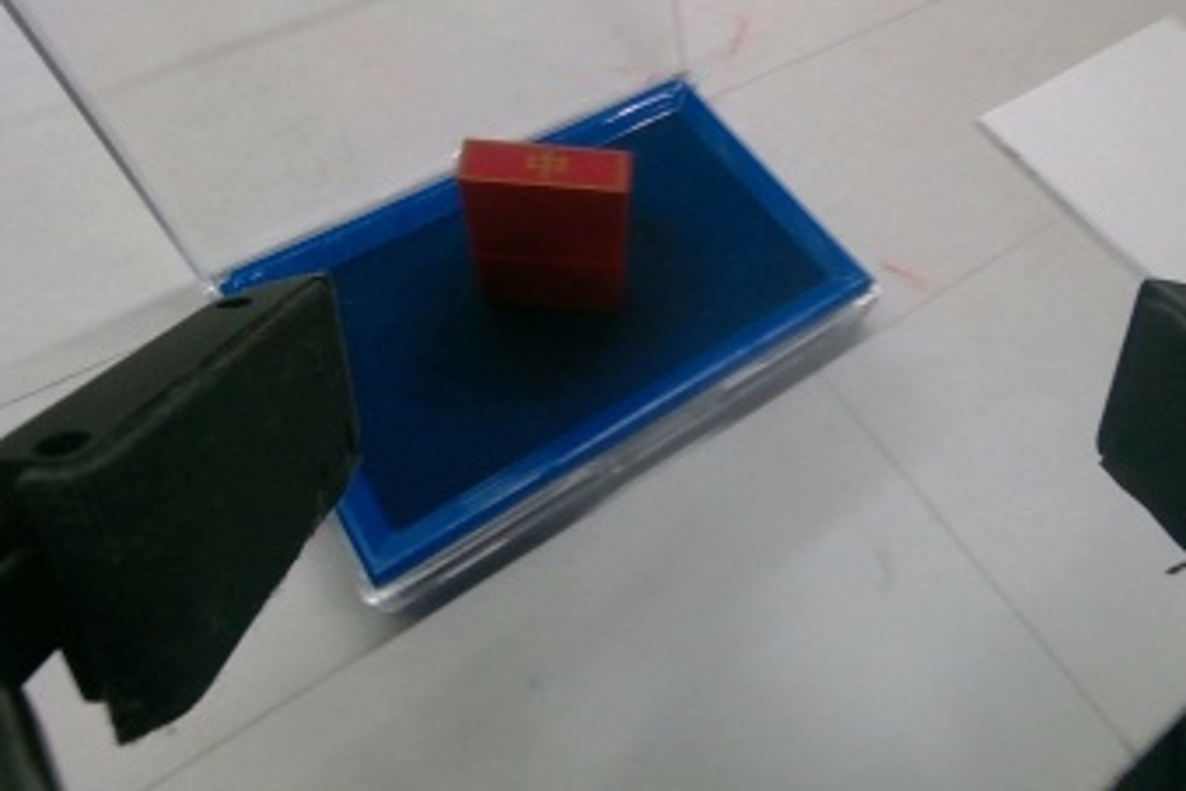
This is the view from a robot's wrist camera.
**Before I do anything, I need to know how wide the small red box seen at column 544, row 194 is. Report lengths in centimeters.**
About 3.2 cm.

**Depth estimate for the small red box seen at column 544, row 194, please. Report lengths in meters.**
The depth is 0.149 m.

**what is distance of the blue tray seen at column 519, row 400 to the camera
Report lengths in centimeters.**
16.8 cm or so.

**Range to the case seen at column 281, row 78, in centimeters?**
22.4 cm or so.

